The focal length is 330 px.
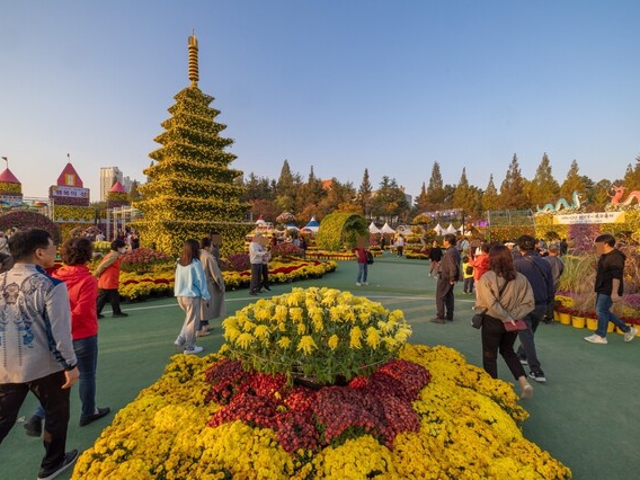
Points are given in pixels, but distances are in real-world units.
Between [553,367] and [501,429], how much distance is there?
292 cm

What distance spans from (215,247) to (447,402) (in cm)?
823

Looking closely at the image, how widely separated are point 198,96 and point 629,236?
26.7m

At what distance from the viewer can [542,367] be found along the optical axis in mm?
5157

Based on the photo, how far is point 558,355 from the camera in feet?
18.5

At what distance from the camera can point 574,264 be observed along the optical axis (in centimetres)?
997

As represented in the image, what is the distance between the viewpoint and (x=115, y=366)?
16.5 feet

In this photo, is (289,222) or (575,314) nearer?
(575,314)

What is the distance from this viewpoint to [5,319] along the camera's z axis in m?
2.41

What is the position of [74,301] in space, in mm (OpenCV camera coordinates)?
(-2596, 651, 3467)

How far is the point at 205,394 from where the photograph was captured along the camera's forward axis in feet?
10.9

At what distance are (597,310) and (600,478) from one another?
4.33 meters

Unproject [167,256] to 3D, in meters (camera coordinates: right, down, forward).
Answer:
(-6.32, 0.68, 13.56)

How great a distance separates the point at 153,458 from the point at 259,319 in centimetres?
138

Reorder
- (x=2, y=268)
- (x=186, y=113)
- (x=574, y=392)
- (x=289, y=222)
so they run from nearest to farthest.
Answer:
(x=574, y=392)
(x=2, y=268)
(x=186, y=113)
(x=289, y=222)

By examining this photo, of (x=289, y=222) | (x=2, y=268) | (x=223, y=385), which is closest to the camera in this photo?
(x=223, y=385)

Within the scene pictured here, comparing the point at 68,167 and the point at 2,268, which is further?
the point at 68,167

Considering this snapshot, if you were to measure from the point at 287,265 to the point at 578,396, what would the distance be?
1164 centimetres

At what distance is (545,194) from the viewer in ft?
208

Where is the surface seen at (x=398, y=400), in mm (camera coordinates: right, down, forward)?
(751, 1543, 3155)

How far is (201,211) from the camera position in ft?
55.1

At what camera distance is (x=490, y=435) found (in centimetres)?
285

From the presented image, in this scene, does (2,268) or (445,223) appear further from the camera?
(445,223)
